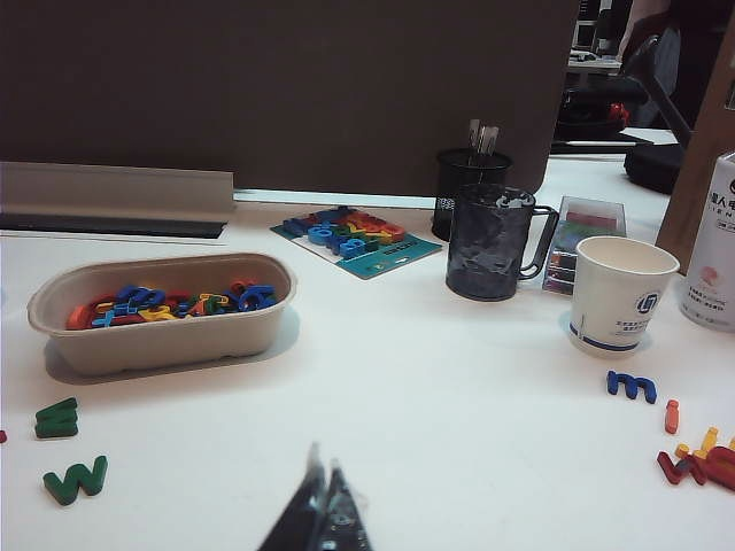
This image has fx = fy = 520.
Operator: The spot at pixel (52, 434) — depth? Answer in meters. Format: JSON
Robot: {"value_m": 0.327}
Operator: From the camera, how far is the spot at pixel (459, 381)? Answer in meters. Format: JSON
Robot: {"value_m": 0.398}
Operator: What depth does the camera see the spot at pixel (509, 342) at? Answer in meters. Format: JSON
Robot: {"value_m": 0.451}
Operator: Is the spot at pixel (420, 117) or the spot at pixel (480, 371) the nearer one? Format: JSON
Robot: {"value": "spot at pixel (480, 371)"}
Operator: If you measured from the camera, would the spot at pixel (310, 410) or the spot at pixel (118, 26) be closer? Format: JSON
Robot: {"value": "spot at pixel (310, 410)"}
Operator: How far apart, point to point, are the spot at pixel (52, 434) and the spot at pixel (509, 342)? Answer in meters. Format: JSON
Robot: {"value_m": 0.343}
